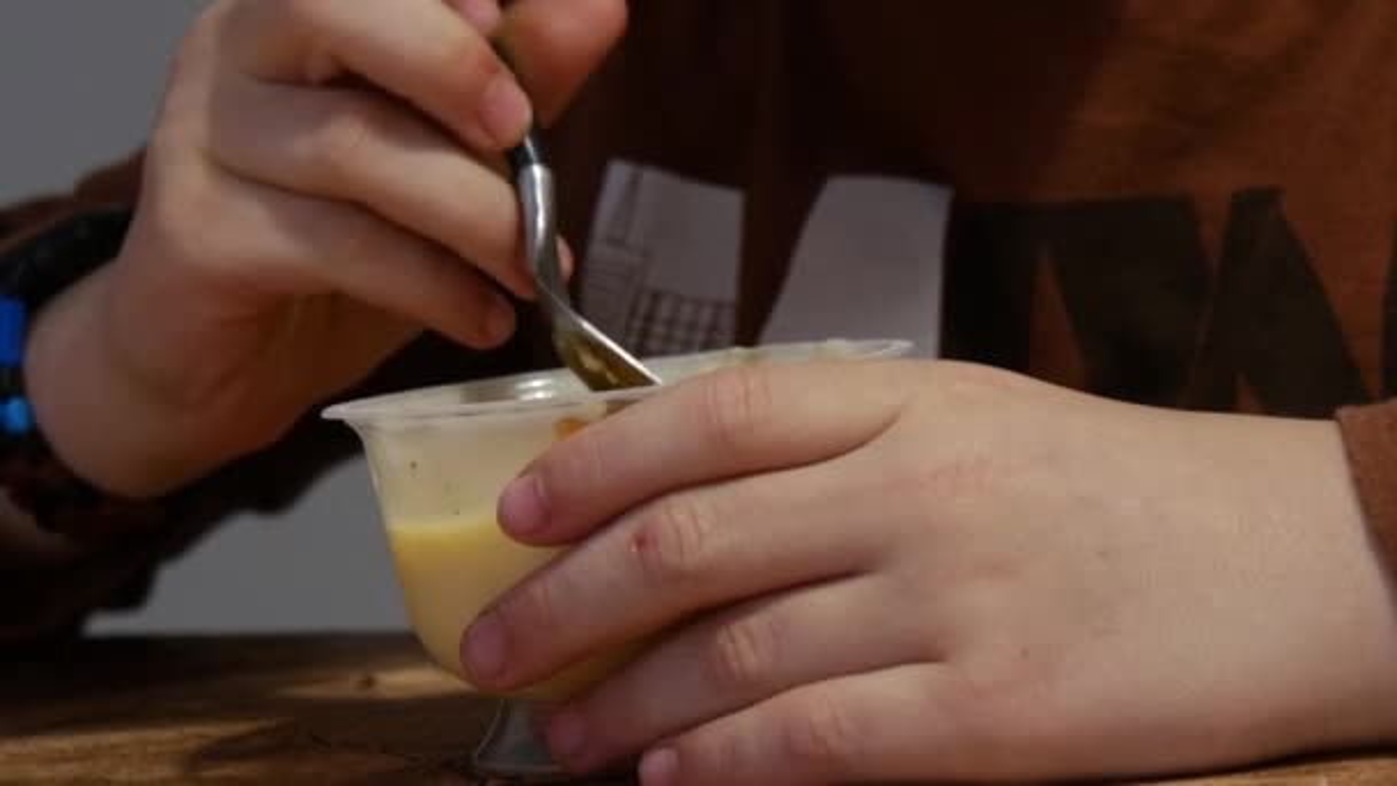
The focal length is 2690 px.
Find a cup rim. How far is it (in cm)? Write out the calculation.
Position in the image: (575, 394)
Opposite edges: (322, 417), (911, 343)
Apparent span = √((911 − 322)² + (417 − 343)²) = 594 px
Actual span ≈ 8.5 cm
Depth = focal length × actual span / apparent span = 2690 × 8.5 / 594 = 38.5 cm
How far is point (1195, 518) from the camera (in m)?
0.347
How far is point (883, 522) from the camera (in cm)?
34.5
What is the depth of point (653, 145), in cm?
54.1
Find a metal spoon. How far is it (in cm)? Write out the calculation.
Position in the image: (554, 288)
Opposite edges: (515, 148), (607, 389)
Apparent span = √((607 − 515)² + (389 − 148)²) = 258 px
Actual span ≈ 3.7 cm
Depth = focal length × actual span / apparent span = 2690 × 3.7 / 258 = 38.6 cm
